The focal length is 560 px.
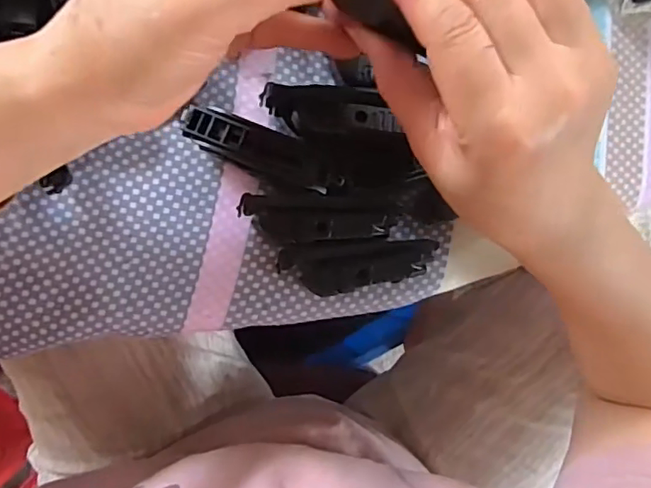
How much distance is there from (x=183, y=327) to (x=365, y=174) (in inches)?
4.69

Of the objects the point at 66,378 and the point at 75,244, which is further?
the point at 66,378

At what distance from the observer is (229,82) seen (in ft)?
0.960

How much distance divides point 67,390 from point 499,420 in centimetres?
30.6

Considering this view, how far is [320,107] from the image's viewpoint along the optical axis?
0.263m

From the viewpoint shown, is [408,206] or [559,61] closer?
[559,61]

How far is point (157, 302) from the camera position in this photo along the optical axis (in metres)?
0.283

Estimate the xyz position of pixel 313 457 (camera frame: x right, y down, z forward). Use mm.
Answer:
(-7, 126, 328)

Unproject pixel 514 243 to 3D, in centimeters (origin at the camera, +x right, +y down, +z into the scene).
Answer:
(7.8, 0.0, 22.7)

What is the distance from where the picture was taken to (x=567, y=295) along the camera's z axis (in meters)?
0.267

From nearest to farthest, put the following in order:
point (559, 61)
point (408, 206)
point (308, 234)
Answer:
point (559, 61) < point (308, 234) < point (408, 206)

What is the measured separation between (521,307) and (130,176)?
0.287 metres

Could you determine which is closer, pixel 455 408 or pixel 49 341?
pixel 49 341

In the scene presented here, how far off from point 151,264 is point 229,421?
212mm

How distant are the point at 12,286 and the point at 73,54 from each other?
143 mm

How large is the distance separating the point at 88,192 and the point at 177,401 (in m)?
0.192

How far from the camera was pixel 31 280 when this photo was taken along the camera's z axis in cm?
27.6

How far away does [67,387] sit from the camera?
1.216 ft

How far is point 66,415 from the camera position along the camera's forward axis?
383 millimetres

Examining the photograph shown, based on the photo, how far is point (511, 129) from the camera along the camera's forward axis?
0.179 m

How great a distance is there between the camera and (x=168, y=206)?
286mm

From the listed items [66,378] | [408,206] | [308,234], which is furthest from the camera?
[66,378]

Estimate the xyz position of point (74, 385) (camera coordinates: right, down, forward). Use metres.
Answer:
(-0.162, 0.092, 0.372)
